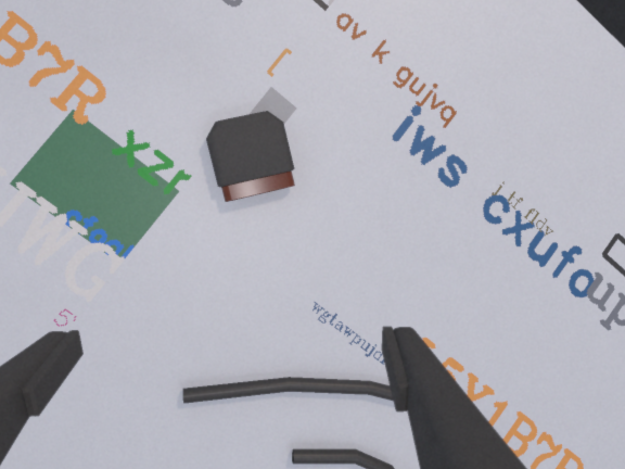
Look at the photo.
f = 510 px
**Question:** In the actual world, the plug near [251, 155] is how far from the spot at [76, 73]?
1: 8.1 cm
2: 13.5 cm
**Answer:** 1

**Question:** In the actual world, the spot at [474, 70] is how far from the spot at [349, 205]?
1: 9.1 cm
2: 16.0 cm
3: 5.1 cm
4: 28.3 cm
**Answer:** 1

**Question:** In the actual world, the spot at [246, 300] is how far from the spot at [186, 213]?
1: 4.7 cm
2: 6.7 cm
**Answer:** 1

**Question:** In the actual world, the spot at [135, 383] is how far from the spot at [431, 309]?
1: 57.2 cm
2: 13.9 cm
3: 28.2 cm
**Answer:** 2

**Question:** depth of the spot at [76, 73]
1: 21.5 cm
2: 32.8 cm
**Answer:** 1

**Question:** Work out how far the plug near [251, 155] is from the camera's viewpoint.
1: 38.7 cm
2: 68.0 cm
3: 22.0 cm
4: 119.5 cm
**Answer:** 3

